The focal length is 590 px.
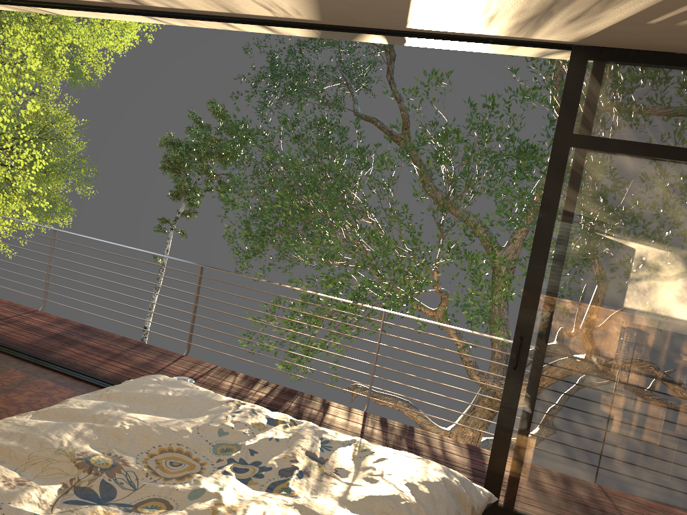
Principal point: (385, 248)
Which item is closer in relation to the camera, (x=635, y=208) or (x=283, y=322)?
(x=635, y=208)

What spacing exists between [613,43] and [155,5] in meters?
2.61

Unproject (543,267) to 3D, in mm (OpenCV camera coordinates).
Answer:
(796, 97, 2984)

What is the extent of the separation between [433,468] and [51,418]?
4.49ft

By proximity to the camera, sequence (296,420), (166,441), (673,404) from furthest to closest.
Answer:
(673,404) → (296,420) → (166,441)

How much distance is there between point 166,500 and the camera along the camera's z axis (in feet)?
5.63

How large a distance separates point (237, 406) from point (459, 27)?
203 centimetres

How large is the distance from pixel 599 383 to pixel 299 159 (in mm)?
5421

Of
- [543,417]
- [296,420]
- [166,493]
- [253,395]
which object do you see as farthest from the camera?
[253,395]

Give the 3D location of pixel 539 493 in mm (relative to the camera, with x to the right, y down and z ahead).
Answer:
(778, 1237, 2999)

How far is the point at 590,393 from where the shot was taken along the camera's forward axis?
2.92 meters

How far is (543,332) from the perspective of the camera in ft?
9.81

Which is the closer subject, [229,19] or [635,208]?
[635,208]

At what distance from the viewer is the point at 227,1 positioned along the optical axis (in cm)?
302

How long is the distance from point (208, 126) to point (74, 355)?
20.3 metres

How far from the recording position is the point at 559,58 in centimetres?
362

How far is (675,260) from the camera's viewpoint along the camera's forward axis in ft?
9.15

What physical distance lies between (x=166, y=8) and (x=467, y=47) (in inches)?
73.3

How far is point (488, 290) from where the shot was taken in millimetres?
7443

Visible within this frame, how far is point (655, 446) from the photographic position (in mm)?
2817

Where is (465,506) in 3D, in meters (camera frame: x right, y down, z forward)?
(0.29, 0.91, 2.10)

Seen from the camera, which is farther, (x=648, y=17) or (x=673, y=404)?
(x=673, y=404)

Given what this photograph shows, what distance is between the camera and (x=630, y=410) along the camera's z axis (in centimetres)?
285
